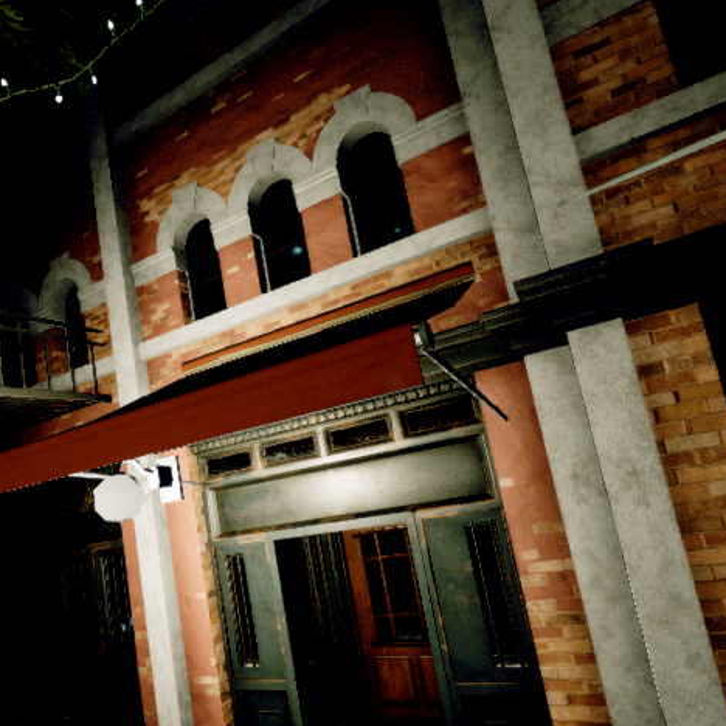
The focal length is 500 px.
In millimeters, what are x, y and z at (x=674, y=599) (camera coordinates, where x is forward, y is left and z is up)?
(2582, -1637, -1259)

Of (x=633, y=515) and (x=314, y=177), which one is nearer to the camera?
(x=633, y=515)

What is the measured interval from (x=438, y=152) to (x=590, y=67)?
46.4 inches

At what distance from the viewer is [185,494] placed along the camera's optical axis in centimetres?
481

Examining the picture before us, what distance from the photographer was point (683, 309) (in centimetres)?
290

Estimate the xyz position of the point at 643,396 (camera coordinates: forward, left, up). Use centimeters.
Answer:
(292, -160, -21)

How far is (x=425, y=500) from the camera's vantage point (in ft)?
13.2

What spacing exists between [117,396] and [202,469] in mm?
1362

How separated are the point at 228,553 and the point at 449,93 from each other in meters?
4.51

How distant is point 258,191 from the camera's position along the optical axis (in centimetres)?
497

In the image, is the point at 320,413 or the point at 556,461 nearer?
the point at 556,461

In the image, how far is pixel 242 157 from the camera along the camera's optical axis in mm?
4992

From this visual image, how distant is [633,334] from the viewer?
9.78 feet

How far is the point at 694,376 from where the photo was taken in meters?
2.83

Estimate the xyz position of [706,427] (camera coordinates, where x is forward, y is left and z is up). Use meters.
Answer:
(2.77, -1.87, -0.37)

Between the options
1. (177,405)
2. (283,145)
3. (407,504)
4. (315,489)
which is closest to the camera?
(177,405)

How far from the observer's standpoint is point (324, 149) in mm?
4578

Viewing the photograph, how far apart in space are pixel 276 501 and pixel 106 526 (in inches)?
95.0

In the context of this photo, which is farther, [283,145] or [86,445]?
[283,145]

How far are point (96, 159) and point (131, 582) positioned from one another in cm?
468

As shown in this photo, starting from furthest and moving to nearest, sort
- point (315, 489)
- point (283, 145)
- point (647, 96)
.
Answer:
point (283, 145)
point (315, 489)
point (647, 96)

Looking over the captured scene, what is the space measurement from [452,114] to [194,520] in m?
4.25

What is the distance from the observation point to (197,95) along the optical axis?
5.33 m
